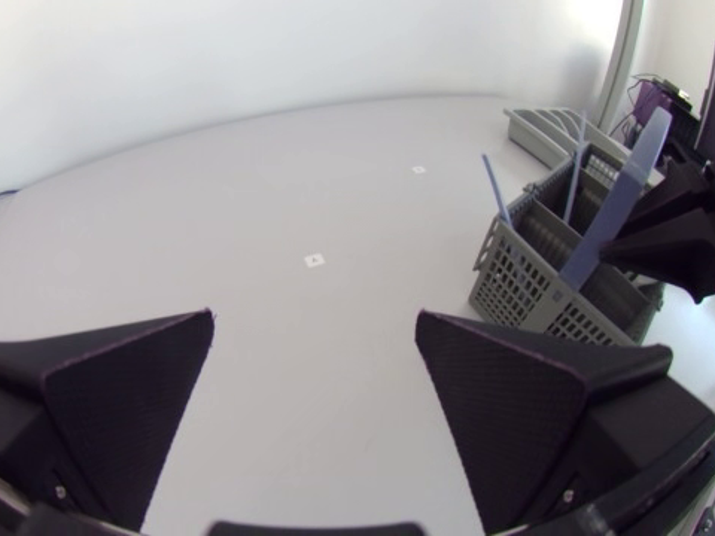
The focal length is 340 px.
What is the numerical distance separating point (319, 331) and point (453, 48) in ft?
2.370

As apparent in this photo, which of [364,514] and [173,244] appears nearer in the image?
[364,514]

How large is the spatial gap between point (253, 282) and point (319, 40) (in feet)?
1.571

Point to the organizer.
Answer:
(538,125)

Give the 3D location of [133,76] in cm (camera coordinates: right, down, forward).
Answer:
(-36.5, -31.6, 40.2)

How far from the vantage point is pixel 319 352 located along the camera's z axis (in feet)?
0.919

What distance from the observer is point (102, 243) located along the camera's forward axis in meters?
0.330

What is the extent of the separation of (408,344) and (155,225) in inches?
12.69

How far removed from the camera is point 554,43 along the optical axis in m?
0.764

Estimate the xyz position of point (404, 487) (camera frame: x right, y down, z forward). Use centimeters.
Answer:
(3.9, 16.2, 21.0)

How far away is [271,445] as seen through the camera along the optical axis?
0.728ft

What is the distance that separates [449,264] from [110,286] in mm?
369

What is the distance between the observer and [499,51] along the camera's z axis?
0.708 m

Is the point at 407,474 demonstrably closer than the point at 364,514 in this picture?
No

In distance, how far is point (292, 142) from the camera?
1.660 ft

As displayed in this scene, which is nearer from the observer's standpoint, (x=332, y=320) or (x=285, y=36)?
(x=332, y=320)

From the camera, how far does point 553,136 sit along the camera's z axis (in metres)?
0.561

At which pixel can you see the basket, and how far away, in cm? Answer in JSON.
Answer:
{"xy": [553, 283], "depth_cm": 22.3}

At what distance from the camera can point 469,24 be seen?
2.022 feet
